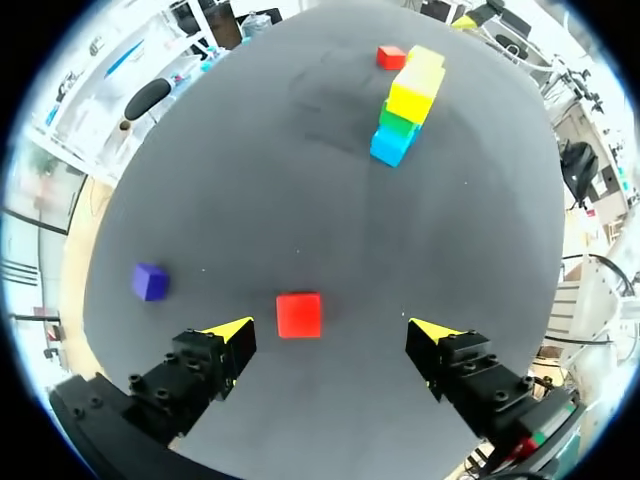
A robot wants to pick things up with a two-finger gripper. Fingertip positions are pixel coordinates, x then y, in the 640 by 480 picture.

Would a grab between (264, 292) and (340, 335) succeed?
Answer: Yes

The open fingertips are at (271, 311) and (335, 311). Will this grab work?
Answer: Yes

